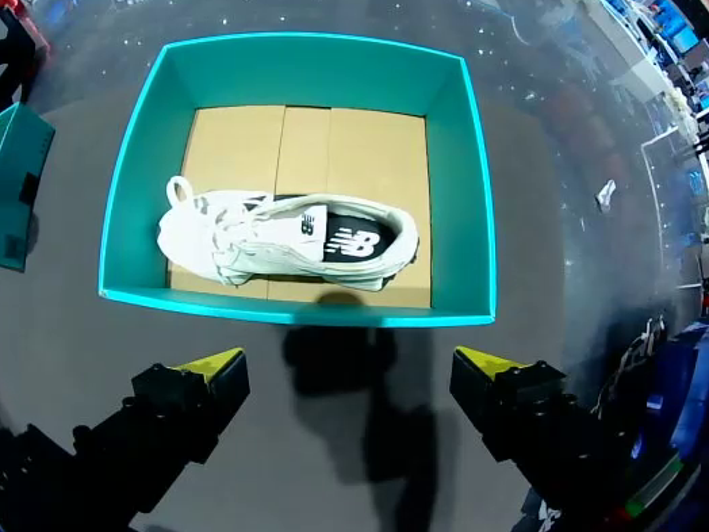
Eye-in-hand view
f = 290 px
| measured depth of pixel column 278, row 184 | 13.9in |
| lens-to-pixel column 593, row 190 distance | 17.6in |
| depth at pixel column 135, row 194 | 9.3in |
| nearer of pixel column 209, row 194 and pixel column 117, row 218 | pixel column 117, row 218 |
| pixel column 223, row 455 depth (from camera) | 12.3in |
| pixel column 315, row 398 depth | 13.4in |
